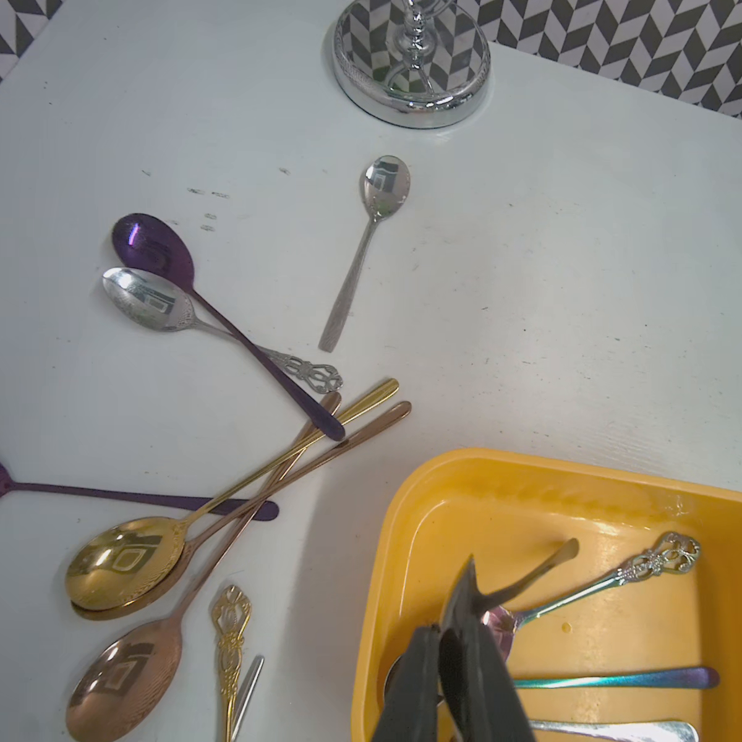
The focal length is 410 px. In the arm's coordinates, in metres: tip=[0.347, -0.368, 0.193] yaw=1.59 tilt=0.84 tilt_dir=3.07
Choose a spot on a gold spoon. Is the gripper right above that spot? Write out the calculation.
Gold spoon: pixel (129, 558)
Going straight down, the gripper lands at: (426, 630)
Gap right in the image ≈ -0.152 m
Gap up in the image ≈ 0.017 m
Image right, in the arm's axes = (cos(yaw), sin(yaw)) = (cos(1.59), sin(1.59)) = (-0.019, 1.000)
Image up, in the arm's axes = (-sin(yaw), cos(yaw)) = (-1.000, -0.019)
Move = gap right * image right + gap up * image up = -0.152 * (-0.019, 1.000) + 0.017 * (-1.000, -0.019) = (-0.014, -0.152) m
New position = tip + move = (0.347, -0.368) + (-0.014, -0.152) = (0.333, -0.520) m
Distance to move = sqrt((-0.014)^2 + (-0.152)^2) = 0.153 m
Lined up (within 0.02 m)? 0.153 >= 0.02, so no
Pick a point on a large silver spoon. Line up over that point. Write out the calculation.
Large silver spoon: pixel (145, 295)
Going straight down, the gripper lands at: (426, 630)
Gap right in the image ≈ -0.177 m
Gap up in the image ≈ 0.174 m
Image right, in the arm's axes = (cos(yaw), sin(yaw)) = (cos(1.59), sin(1.59)) = (-0.019, 1.000)
Image up, in the arm's axes = (-sin(yaw), cos(yaw)) = (-1.000, -0.019)
Move = gap right * image right + gap up * image up = -0.177 * (-0.019, 1.000) + 0.174 * (-1.000, -0.019) = (-0.171, -0.180) m
New position = tip + move = (0.347, -0.368) + (-0.171, -0.180) = (0.176, -0.548) m
Distance to move = sqrt((-0.171)^2 + (-0.180)^2) = 0.248 m
Lined up before the move (within 0.02 m)? 0.248 >= 0.02, so no
